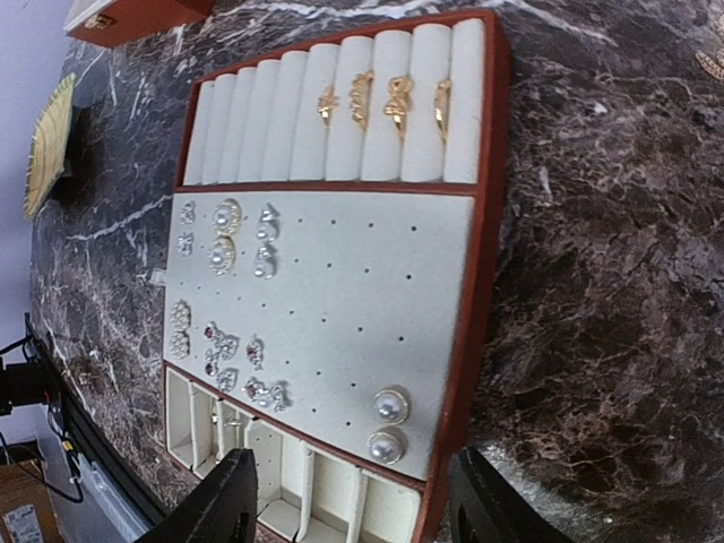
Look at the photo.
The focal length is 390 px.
Could you check which is nearer to the camera, point x=354, y=265 or the woven straw-coloured mat seen at x=49, y=148? point x=354, y=265
Point x=256, y=451 or point x=487, y=67, which one's closer? point x=487, y=67
What is the distance between the camera and point x=636, y=197? [millimetres] 94
Looking at this photo, what's the depth of point x=333, y=121? [millimetres] 129
Point x=207, y=96 or point x=93, y=499, which one's closer? point x=207, y=96
